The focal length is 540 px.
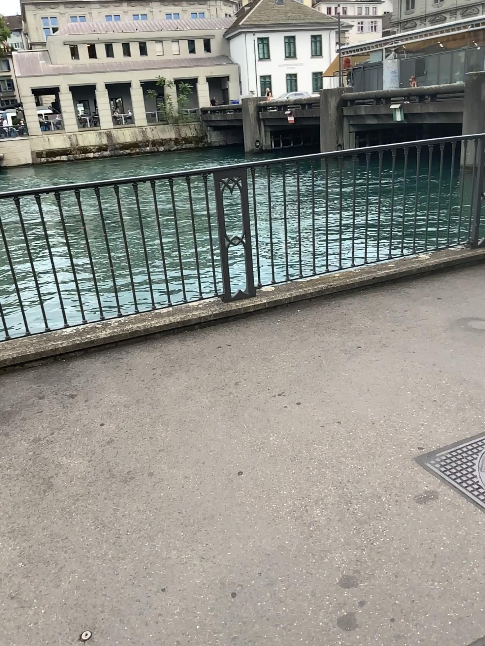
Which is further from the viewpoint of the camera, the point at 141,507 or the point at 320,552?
the point at 141,507

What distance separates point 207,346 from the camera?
372cm

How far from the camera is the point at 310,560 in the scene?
189 cm

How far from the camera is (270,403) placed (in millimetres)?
2939

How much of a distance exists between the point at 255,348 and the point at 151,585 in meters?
1.95

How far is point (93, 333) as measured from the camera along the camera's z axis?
3836mm

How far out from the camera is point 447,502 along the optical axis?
2.10 metres

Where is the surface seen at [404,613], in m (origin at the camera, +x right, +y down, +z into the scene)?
(0.50, 0.92, 1.67)

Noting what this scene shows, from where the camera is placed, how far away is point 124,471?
2.47 metres

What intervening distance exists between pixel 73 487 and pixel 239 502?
2.51ft

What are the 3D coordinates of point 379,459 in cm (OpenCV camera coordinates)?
(61, 64, 240)

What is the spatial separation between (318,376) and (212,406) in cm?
67

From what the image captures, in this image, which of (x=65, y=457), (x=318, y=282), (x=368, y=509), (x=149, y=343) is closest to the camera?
(x=368, y=509)

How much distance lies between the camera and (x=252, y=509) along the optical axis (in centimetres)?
216

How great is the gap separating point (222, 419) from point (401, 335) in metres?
1.48

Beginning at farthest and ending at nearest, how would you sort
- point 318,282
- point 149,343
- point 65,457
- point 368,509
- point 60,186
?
point 318,282 > point 149,343 > point 60,186 > point 65,457 > point 368,509

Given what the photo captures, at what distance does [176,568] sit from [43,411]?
1489 mm

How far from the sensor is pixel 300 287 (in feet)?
14.9

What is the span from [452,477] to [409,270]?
2.88 meters

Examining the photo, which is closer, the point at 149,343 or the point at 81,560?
the point at 81,560

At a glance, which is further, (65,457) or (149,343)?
(149,343)

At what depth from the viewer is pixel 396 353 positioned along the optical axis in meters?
3.39

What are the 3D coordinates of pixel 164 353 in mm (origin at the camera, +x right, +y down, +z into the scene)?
(-524, 254, 3656)
